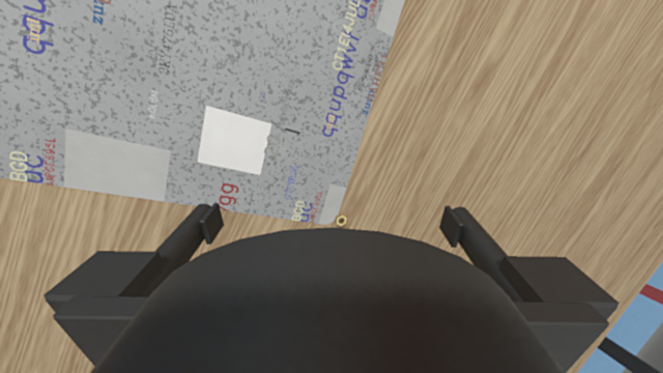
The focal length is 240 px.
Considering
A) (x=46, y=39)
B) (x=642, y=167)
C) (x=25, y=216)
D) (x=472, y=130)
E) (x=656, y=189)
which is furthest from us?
(x=656, y=189)

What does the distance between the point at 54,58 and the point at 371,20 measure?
209mm

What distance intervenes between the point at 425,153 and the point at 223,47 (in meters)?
0.195

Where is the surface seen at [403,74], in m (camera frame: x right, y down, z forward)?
(0.063, -0.098, 0.209)

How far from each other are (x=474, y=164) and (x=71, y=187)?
351 mm

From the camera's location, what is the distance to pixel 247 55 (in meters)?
0.171

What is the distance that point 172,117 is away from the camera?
16.9 cm

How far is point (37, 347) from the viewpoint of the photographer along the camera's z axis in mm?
190

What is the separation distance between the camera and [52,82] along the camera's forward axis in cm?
14.6

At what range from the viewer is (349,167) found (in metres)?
0.220

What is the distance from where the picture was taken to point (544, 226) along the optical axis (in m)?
0.332

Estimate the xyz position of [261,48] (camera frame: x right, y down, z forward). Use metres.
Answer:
(-0.050, -0.100, 0.172)

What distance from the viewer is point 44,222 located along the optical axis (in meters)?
0.166

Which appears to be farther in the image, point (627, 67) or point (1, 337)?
point (627, 67)

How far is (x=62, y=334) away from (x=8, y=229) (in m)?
0.094

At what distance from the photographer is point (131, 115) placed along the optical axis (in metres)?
0.162

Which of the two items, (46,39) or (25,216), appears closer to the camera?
(46,39)
